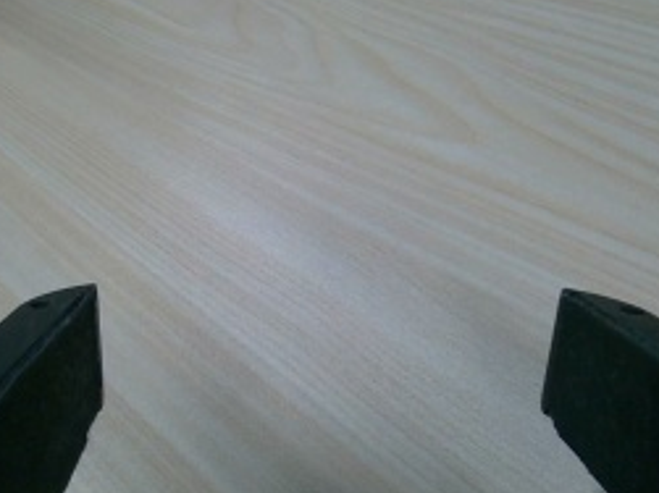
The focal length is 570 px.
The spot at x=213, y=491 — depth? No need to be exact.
~13 cm

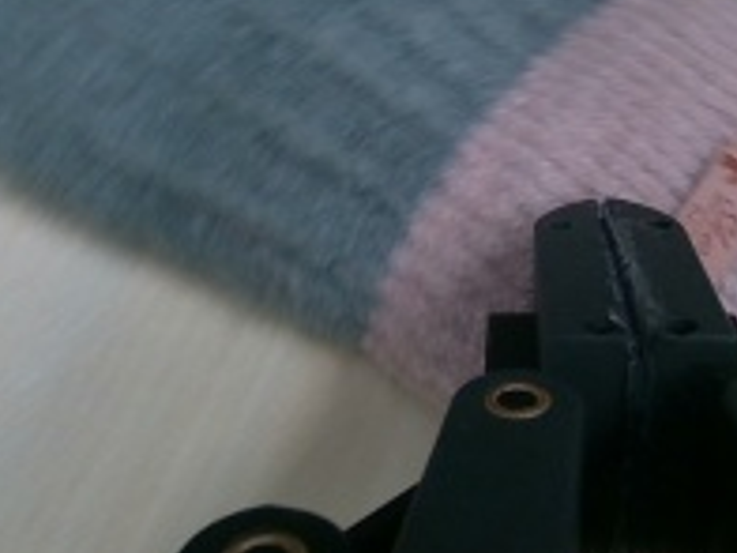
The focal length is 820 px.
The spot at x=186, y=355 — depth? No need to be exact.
~12 cm

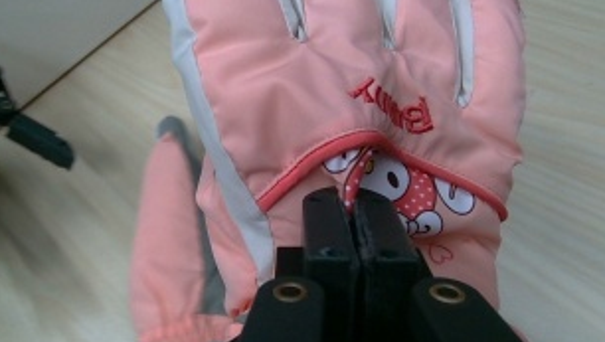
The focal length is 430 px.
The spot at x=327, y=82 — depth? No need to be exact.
~10 cm

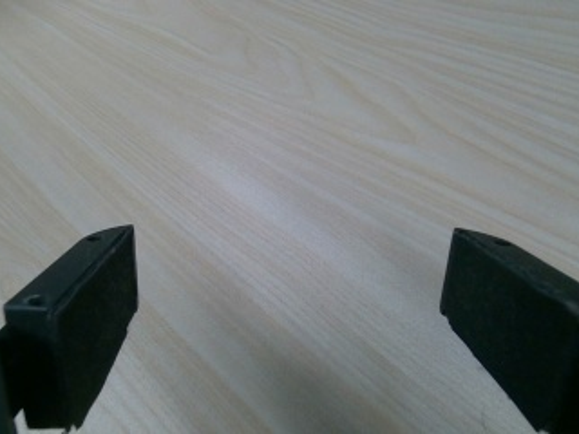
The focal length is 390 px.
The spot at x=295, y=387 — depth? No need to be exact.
~13 cm

